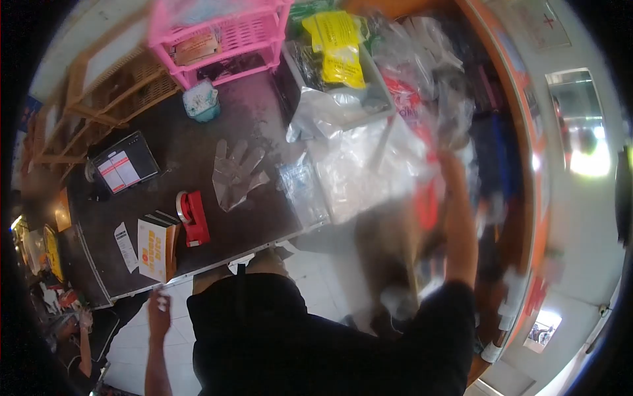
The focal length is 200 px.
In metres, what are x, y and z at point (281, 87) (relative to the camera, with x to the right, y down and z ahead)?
(-0.130, -0.345, 0.570)

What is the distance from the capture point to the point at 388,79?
24.56 inches

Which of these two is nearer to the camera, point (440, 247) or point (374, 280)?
point (440, 247)

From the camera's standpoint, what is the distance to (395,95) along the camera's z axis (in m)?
0.661

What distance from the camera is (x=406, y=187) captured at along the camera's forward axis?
708mm

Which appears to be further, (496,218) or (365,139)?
(496,218)

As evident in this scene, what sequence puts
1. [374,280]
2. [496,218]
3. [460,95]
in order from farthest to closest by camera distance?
[374,280], [496,218], [460,95]

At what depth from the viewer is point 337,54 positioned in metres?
0.518

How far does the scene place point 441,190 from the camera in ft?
2.516

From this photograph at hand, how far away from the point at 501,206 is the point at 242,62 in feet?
4.347

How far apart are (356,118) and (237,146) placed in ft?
1.234

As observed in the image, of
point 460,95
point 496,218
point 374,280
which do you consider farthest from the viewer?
point 374,280

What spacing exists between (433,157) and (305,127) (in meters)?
0.535

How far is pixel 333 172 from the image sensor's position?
0.614m

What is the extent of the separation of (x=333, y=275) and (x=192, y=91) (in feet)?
4.735

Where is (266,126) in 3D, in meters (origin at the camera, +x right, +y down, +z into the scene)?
(-0.174, -0.217, 0.587)

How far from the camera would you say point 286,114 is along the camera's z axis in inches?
23.13

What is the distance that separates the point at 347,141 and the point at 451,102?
1.669 ft

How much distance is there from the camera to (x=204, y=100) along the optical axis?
43.8cm

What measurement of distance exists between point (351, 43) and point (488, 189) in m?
0.926

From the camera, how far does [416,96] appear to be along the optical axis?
67.9cm

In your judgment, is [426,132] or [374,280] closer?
[426,132]

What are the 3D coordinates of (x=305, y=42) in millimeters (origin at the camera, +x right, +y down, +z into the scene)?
(-54, -509, 530)
